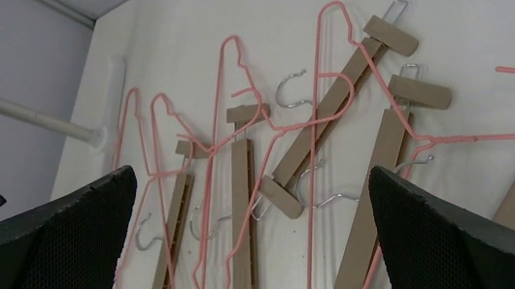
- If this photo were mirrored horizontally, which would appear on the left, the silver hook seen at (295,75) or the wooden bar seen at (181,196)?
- The silver hook.
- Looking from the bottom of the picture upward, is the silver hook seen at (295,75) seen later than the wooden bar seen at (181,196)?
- Yes.
